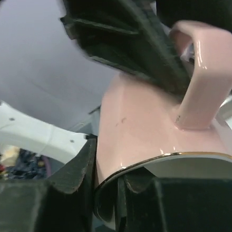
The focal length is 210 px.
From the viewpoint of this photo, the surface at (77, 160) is 10.1 centimeters away.
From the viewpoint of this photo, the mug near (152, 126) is 9.7 centimeters away.
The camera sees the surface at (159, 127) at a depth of 9.6 centimeters.
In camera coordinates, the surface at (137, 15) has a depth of 8.5 centimeters.
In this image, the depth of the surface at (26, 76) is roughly 61.5 centimeters.
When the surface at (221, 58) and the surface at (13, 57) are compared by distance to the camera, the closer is the surface at (221, 58).
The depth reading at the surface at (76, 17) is 11.9 centimeters.
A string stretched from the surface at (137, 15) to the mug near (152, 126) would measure 4.8 centimeters.
